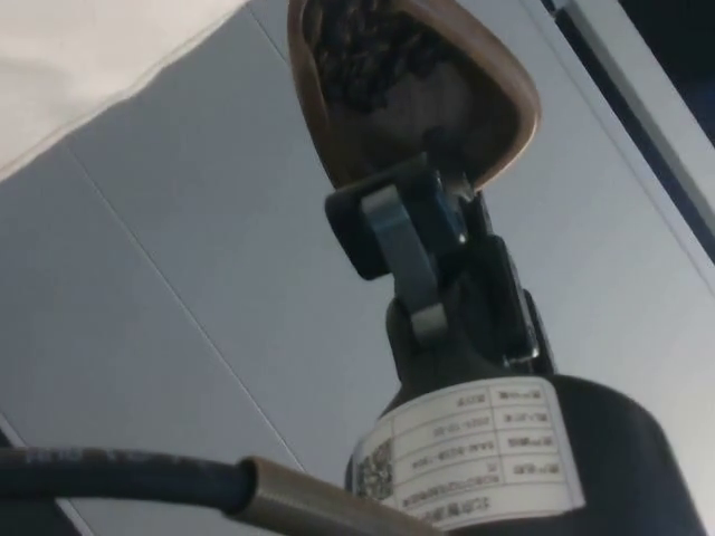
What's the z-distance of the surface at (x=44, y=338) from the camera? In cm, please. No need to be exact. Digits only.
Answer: 112
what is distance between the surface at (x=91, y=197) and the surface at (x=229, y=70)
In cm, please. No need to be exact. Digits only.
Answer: 30
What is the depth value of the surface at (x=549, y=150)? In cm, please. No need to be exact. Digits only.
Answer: 106
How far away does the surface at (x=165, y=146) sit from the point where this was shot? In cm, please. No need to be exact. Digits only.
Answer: 107
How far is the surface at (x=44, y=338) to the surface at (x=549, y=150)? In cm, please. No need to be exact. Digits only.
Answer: 86
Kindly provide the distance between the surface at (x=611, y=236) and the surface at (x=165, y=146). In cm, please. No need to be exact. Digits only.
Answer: 71
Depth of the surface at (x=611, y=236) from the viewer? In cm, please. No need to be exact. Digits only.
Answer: 108
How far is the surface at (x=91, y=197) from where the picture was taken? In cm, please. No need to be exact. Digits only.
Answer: 108
